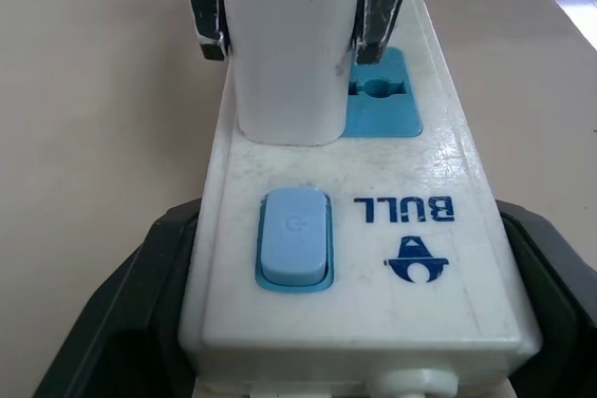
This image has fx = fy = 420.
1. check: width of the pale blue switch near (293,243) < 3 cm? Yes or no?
Yes.
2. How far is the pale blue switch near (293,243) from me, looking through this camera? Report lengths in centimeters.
7 cm, roughly.
